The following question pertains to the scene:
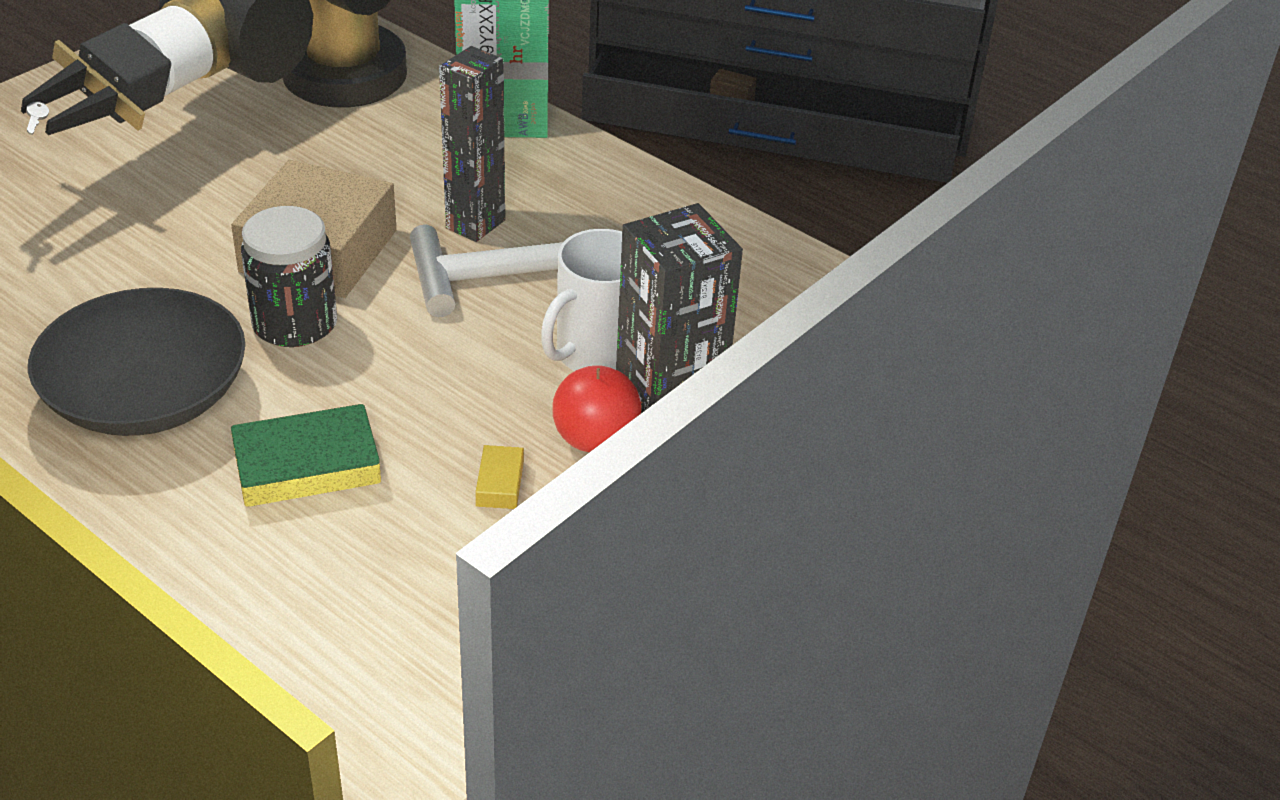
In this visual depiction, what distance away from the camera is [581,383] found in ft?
4.457

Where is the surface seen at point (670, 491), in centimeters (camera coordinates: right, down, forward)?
(1.4, 4.3, 77.9)

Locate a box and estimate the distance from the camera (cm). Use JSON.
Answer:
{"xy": [473, 142], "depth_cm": 153.2}

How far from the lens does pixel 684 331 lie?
4.399ft

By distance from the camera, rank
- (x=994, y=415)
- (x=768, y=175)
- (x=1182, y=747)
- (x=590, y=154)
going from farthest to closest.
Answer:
(x=768, y=175)
(x=1182, y=747)
(x=590, y=154)
(x=994, y=415)

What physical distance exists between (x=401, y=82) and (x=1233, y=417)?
5.403 ft

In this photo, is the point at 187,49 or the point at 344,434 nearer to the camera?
the point at 344,434

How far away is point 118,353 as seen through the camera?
1.449m

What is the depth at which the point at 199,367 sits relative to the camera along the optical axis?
1.444 metres

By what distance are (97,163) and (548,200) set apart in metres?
0.462

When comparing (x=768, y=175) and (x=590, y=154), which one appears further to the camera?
(x=768, y=175)

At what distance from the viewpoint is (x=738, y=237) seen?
163.5cm

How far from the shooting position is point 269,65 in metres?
1.657

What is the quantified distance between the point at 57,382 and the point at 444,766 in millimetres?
513

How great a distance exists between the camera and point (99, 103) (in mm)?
1518

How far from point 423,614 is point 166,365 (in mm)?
371

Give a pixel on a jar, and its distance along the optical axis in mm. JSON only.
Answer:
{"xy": [288, 276], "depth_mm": 1420}

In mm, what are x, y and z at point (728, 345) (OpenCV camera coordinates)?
(74, -46, 1379)

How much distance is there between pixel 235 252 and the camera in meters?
1.541
